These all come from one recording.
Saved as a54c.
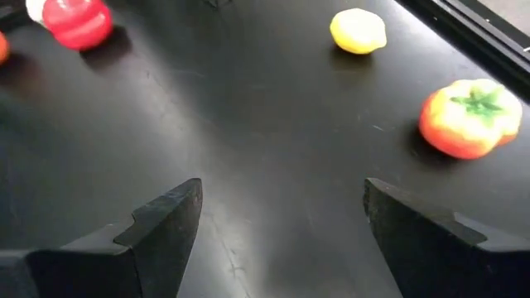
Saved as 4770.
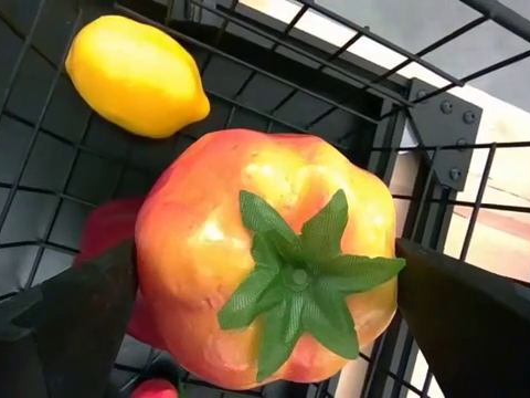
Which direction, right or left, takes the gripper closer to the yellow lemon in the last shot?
left

